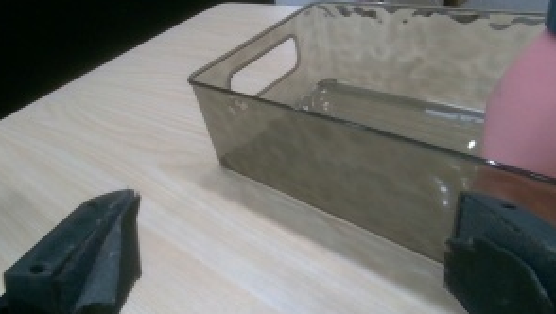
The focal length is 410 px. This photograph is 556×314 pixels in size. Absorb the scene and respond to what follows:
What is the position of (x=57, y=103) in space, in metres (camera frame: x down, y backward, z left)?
(-0.066, -0.494, 0.271)

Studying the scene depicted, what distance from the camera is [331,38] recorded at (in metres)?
0.379

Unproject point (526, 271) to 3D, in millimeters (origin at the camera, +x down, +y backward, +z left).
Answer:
(20, -73, -44)

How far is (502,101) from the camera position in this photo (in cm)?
17.3

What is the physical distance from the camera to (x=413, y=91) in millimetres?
352

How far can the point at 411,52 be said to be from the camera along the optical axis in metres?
0.334

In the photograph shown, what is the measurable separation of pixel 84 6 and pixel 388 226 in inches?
38.07

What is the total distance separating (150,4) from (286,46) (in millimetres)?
775

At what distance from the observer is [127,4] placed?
1.058 meters

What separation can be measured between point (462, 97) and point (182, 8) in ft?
3.528

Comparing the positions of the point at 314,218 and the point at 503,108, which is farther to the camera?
the point at 314,218

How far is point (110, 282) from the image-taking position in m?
0.075

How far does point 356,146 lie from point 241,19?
0.451 metres

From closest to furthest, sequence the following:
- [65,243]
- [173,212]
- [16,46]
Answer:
[65,243], [173,212], [16,46]

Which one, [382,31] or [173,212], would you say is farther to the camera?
[382,31]

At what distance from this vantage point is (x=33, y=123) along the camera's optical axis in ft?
1.515

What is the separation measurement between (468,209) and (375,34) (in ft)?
0.920

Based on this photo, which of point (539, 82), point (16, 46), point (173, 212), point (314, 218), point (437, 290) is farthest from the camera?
point (16, 46)

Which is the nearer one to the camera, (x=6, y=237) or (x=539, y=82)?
(x=539, y=82)

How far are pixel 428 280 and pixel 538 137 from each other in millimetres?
94

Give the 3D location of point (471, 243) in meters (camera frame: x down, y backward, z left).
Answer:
(0.019, -0.090, -0.042)

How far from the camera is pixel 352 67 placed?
38.0 cm

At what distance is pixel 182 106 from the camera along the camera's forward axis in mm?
426
